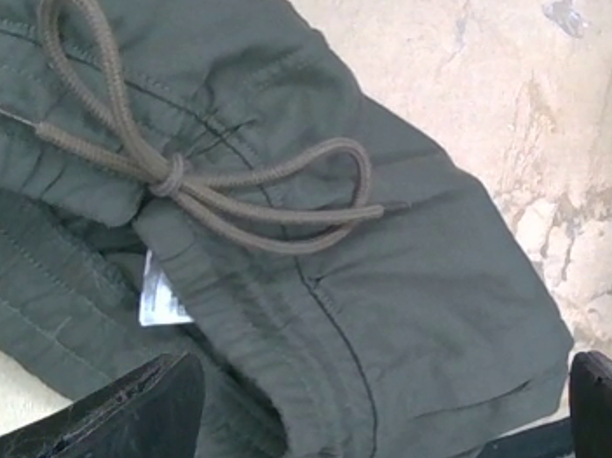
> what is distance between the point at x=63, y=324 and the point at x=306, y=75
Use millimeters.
131
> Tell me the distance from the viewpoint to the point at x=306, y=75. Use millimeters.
288
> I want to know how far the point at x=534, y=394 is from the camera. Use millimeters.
358
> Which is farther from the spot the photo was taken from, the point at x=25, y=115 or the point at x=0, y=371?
point at x=0, y=371
